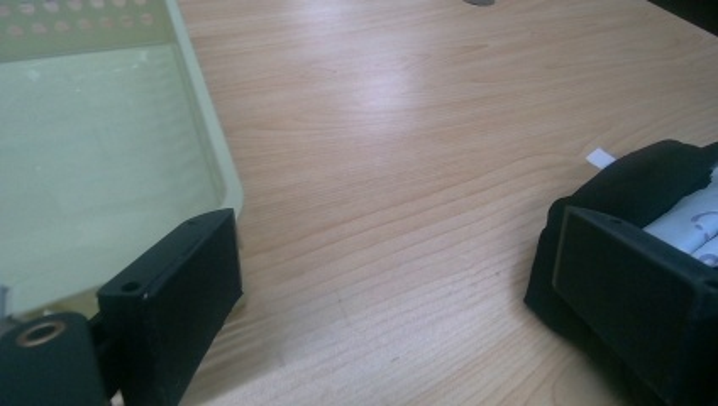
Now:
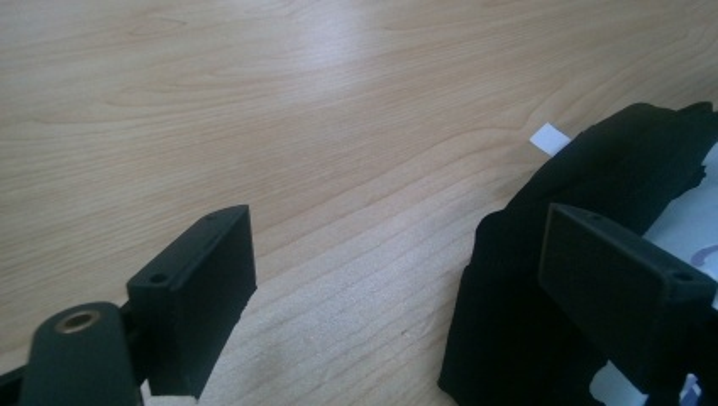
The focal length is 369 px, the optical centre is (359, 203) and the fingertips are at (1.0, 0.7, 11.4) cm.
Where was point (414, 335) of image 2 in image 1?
[503, 276]
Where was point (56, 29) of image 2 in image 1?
[257, 72]
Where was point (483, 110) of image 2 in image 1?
[548, 141]
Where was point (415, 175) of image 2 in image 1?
[501, 179]
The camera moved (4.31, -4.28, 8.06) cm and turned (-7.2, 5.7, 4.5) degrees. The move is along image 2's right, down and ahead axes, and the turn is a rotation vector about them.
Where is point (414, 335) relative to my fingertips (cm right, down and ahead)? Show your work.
In image 1: (503, 276)
Lens distortion: small
With the camera's turn undone = (503, 276) rotated by (7.2, -5.7, -4.5) degrees = (464, 218)
Disparity in y = 218 - 335 = -117 px
Pixels from centre = 218 - 203 = 15 px
Depth = (focal length * move down - pixels from centre * move ahead) / disparity = (369 * (-4.28) - 15 * 8.06) / (-117) = (-1579.32 - 120.9) / (-117) = -1700.22 / (-117) = 14.5 cm
Right of the camera = (x - centre x) * depth / focal length = (414 - 359) * 14.5 / 369 = 2.2 cm
Down from the camera = (y - centre y) * depth / focal length = (335 - 203) * 14.5 / 369 = 5.2 cm
From the fingertips = (right, down, depth) - fingertips = (2.2, 5.2, 14.5) - (1.0, 0.7, 11.4) = (1.2, 4.5, 3.1) cm
Between the fingers? no
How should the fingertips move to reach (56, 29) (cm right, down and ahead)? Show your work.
In image 1: (257, 72)
Lens distortion: small
With the camera's turn undone = (257, 72) rotated by (7.2, -5.7, -4.5) degrees = (196, 22)
Disparity in x = 196 - 56 = 140 px
Pixels from centre = 196 - 359 = -163 px
Depth = (focal length * move right - pixels from centre * move ahead) / disparity = (369 * 4.31 - (-163) * 8.06) / 140 = (1590.39 - (-1313.78)) / 140 = 2904.17 / 140 = 20.7 cm
Right of the camera ≈ -17.2 cm
Down from the camera ≈ -9.9 cm
From the fingertips = (right, down, depth) - fingertips = (-17.2, -9.9, 20.7) - (1.0, 0.7, 11.4) = (-18.2, -10.6, 9.3) cm
Between the fingers? no
